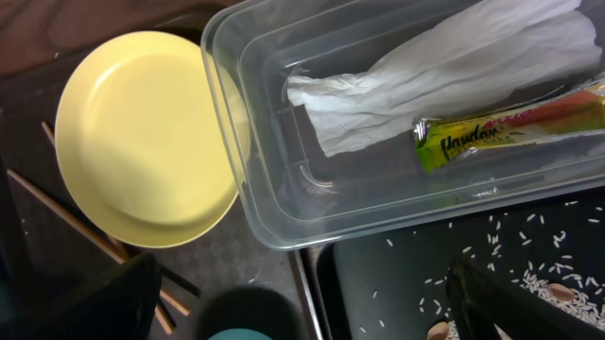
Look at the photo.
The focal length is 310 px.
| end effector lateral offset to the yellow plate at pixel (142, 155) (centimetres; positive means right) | -14.8 |
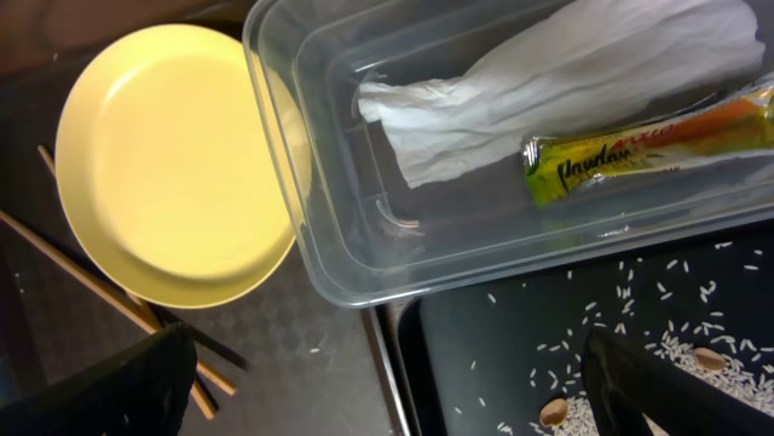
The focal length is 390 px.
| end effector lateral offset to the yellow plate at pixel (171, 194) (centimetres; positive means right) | -15.5 |
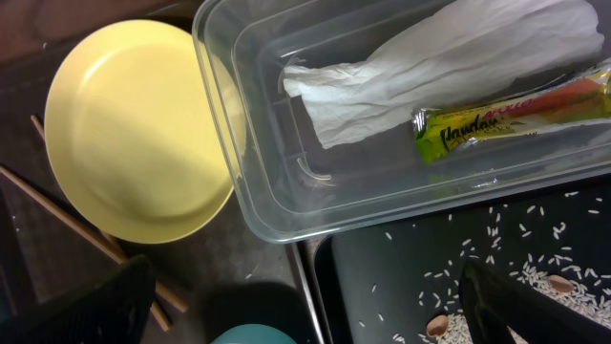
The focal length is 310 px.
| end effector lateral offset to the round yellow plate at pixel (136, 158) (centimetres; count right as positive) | -15.2 |
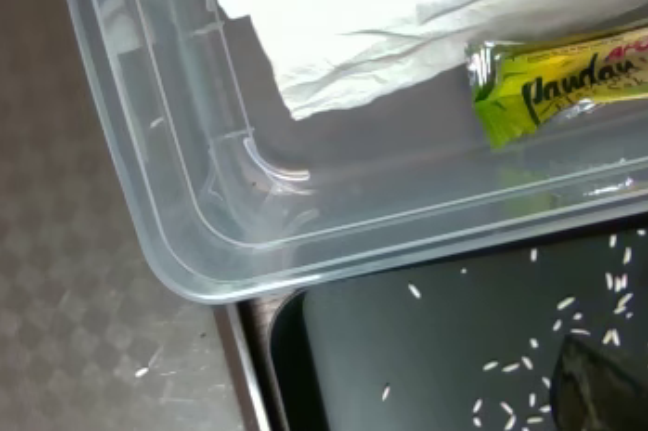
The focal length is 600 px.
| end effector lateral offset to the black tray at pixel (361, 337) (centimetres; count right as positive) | 4.9 |
